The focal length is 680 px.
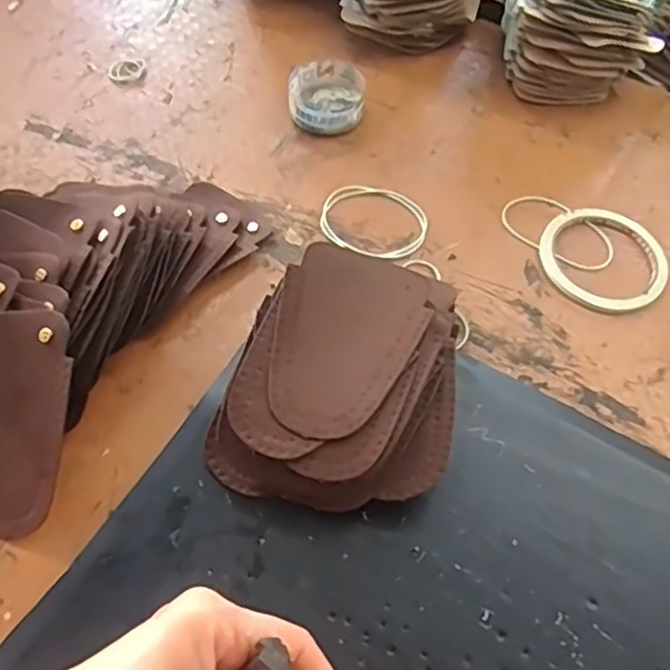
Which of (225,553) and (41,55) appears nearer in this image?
(225,553)

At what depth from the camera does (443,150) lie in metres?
0.58

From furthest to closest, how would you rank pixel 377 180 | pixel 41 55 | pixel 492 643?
pixel 41 55, pixel 377 180, pixel 492 643

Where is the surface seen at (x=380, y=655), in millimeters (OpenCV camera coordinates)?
(23, 163, 349)

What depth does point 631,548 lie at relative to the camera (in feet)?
1.25

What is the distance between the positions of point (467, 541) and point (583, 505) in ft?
0.24

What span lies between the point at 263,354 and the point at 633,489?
229 millimetres

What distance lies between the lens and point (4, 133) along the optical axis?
562 millimetres

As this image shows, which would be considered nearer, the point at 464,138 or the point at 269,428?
the point at 269,428

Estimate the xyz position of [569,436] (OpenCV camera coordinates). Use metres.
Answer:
(0.144, 0.062, 0.420)

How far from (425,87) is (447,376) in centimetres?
33.4

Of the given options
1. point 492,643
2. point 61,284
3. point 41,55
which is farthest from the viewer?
point 41,55

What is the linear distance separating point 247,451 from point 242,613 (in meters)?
0.12

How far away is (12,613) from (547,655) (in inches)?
11.24

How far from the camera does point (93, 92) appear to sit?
0.60 m

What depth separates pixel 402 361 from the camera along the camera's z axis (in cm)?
39.3

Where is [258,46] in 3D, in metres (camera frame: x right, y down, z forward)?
(-0.072, -0.271, 0.645)

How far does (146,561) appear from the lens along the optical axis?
1.209 feet

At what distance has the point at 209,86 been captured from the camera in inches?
24.01

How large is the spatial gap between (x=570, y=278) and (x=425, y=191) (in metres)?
0.13

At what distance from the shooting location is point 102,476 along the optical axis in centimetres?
41.3

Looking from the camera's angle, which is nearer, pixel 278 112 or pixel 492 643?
pixel 492 643

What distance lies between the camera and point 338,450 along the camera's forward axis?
0.37 meters
